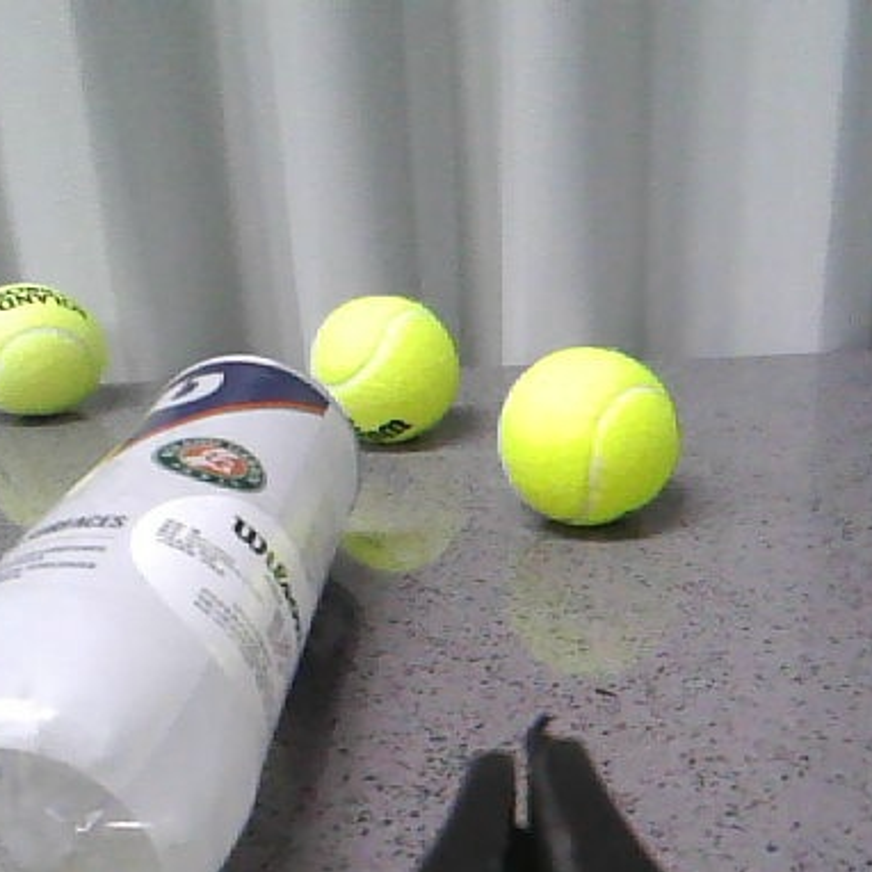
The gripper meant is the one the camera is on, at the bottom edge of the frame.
### Does the ball at x=590, y=443 lie on the left-hand or right-hand side of the gripper? Tell me briefly.
From what I can see, right.

### What distance separates the ball at x=590, y=443 from the camera? Tell me briefly.
Looks like 38.9 cm.

